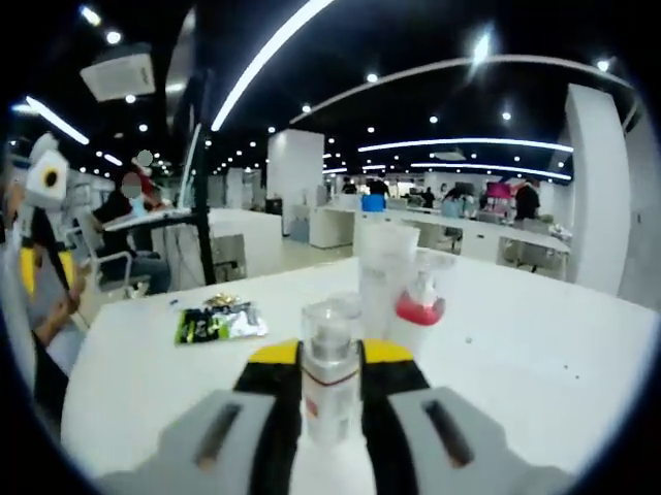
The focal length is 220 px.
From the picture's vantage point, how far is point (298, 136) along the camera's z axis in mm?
4382

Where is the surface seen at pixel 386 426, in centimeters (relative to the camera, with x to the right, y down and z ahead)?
(1.8, 5.8, 5.0)

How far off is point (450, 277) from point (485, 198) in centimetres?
451.4

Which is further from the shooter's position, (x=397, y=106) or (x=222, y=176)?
(x=222, y=176)

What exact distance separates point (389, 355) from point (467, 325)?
329 millimetres

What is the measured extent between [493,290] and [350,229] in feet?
12.01

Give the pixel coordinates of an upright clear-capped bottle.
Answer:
[329, 373]

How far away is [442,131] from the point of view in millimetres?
3930

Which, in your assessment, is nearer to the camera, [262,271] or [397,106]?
[262,271]

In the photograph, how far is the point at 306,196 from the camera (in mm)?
4351

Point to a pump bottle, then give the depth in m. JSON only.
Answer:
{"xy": [417, 309], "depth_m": 0.149}

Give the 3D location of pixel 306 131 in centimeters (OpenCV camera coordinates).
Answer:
(-58.9, -264.1, 452.0)

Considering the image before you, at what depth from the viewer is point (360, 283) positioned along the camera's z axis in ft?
0.66

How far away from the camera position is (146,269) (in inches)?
42.34

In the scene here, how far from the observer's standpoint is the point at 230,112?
11.243 feet

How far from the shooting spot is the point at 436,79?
2.13 meters

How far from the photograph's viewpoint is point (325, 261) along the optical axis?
3.21 meters

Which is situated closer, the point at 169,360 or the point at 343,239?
the point at 169,360

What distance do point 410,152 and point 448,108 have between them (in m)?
2.46
